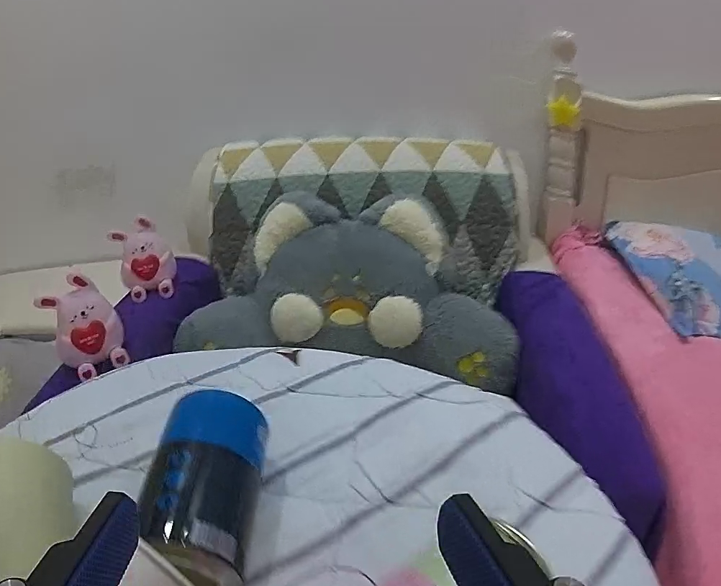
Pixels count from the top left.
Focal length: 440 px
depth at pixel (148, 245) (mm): 775
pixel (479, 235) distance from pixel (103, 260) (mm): 1110
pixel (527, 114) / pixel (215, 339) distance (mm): 859
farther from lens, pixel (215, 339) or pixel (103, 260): pixel (103, 260)
